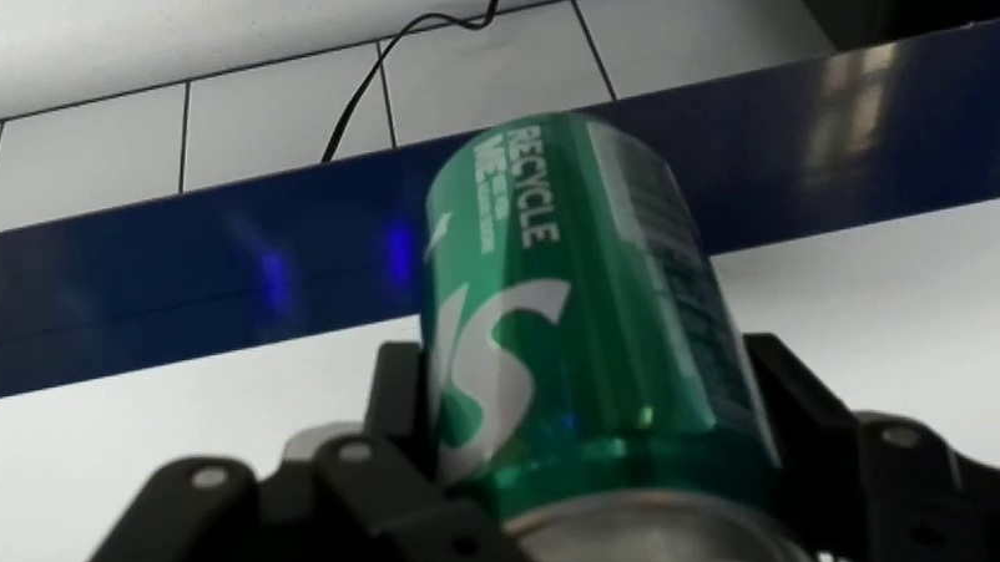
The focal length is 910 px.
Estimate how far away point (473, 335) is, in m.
0.140
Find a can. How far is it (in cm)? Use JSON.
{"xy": [604, 440], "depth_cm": 11.8}
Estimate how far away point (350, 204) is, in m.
0.291
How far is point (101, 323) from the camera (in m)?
0.276
